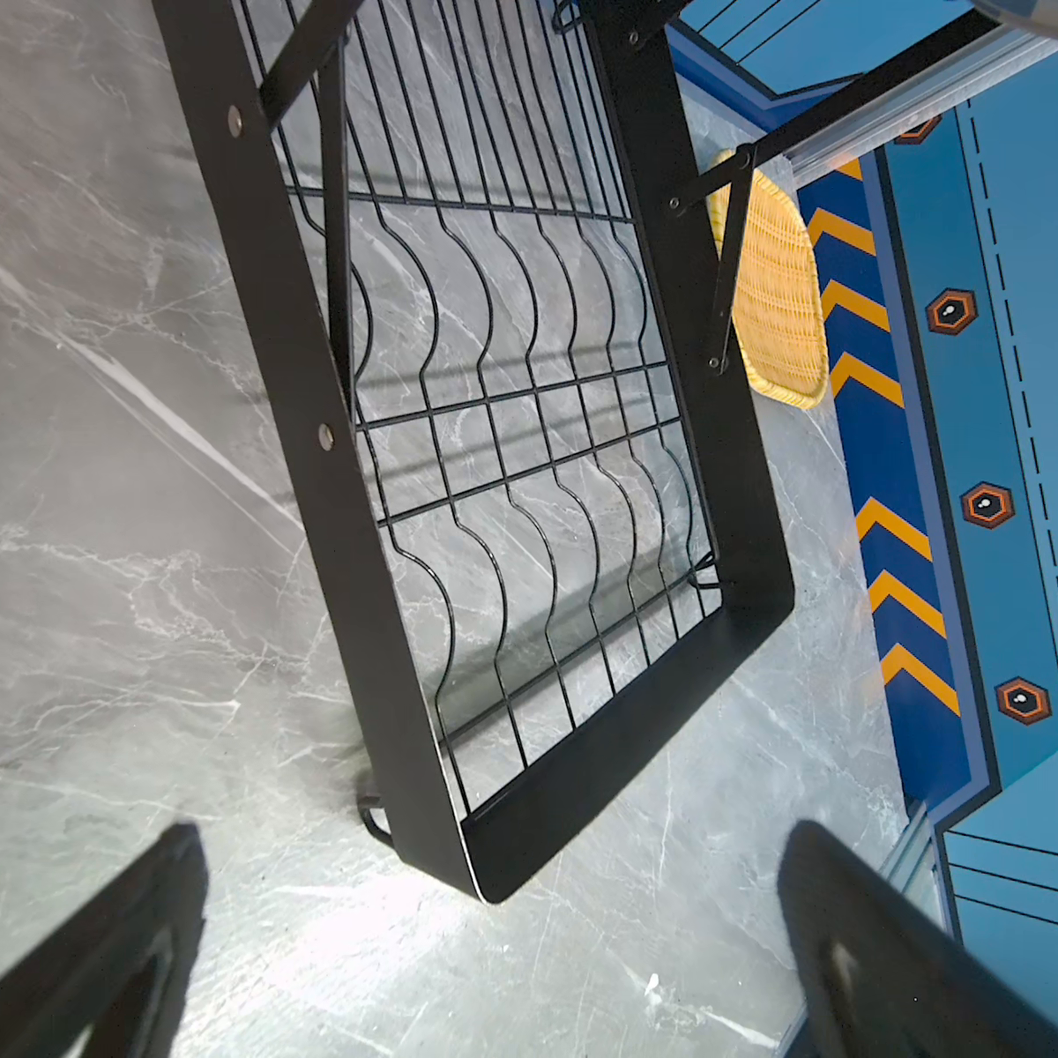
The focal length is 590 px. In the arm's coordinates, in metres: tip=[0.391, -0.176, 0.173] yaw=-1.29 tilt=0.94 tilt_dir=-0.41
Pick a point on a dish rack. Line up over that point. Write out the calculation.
Dish rack: at (445, 156)
Spot straight below the gripper: (213, 742)
Offset right in the picture ~ 0.086 m
Offset up in the picture ~ 0.266 m
Picture right, in the arm's axes = (cos(yaw), sin(yaw)) = (cos(-1.29), sin(-1.29)) = (0.277, -0.961)
Picture up, in the arm's axes = (-sin(yaw), cos(yaw)) = (0.961, 0.277)
Move = offset right * picture right + offset up * picture up = 0.086 * (0.277, -0.961) + 0.266 * (0.961, 0.277) = (0.279, -0.009) m
New position = tip + move = (0.391, -0.176) + (0.279, -0.009) = (0.670, -0.185) m
Length of the move = sqrt(0.279**2 + (-0.009)**2) = 0.279 m
Lined up already (within 0.02 m)? 0.279 >= 0.02, so no
